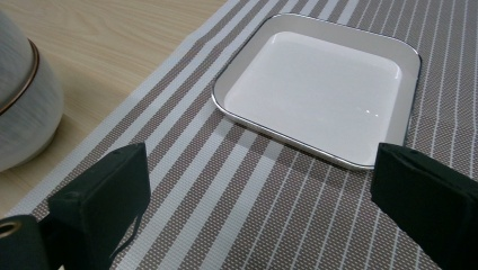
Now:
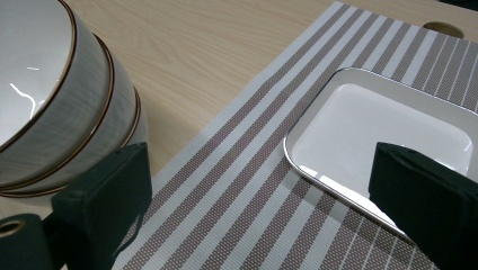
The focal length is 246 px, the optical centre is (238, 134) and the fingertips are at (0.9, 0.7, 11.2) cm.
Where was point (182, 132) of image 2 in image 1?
[110, 97]
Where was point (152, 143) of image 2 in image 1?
[79, 112]
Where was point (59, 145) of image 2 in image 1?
out of view
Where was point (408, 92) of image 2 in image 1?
[343, 32]
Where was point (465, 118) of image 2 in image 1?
[394, 48]
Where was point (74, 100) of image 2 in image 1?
out of view
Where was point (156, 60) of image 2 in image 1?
[83, 32]
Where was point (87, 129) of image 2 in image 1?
out of view
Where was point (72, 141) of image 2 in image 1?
out of view
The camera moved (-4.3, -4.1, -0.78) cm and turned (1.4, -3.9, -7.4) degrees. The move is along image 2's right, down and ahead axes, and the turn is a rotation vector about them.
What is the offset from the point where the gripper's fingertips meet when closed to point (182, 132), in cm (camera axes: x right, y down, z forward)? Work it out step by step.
Same point in image 1: (110, 97)
Lens distortion: small
Corrected for the turn = (110, 97) rotated by (-1.4, 3.9, 7.4) degrees = (136, 90)
Shift in x = 136 − 182 = -46 px
Pixels from centre = 136 − 238 = -102 px
Depth = (focal length × move right − pixels from centre × move ahead) ÷ shift = (246 × (-4.3) − (-102) × (-0.78)) ÷ (-46) = (-1057.8 − 79.56) ÷ (-46) = -1137.36 ÷ (-46) = 24.7 cm
Right of the camera = (x − centre x) × depth ÷ focal length = (182 − 238) × 24.7 ÷ 246 = -5.6 cm
Down from the camera = (y − centre y) × depth ÷ focal length = (132 − 134) × 24.7 ÷ 246 = -0.2 cm
Offset = (right, down, depth) − fingertips = (-5.6, -0.2, 24.7) − (0.9, 0.7, 11.2) = (-6.5, -0.9, 13.5) cm
If I closed now, would that point be between the fingertips? no
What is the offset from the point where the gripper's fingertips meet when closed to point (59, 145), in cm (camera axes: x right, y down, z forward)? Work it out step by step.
Same point in image 1: out of view, so can't triangulate
Estimated depth ≈ 12.6 cm
Right of the camera = (x − centre x) × depth ÷ focal length = (59 − 238) × 12.6 ÷ 246 = -9.2 cm
Down from the camera = (y − centre y) × depth ÷ focal length = (145 − 134) × 12.6 ÷ 246 = 0.6 cm
Offset = (right, down, depth) − fingertips = (-9.2, 0.6, 12.6) − (0.9, 0.7, 11.2) = (-10.1, -0.1, 1.4) cm
If I closed now, would that point be between the fingertips? no
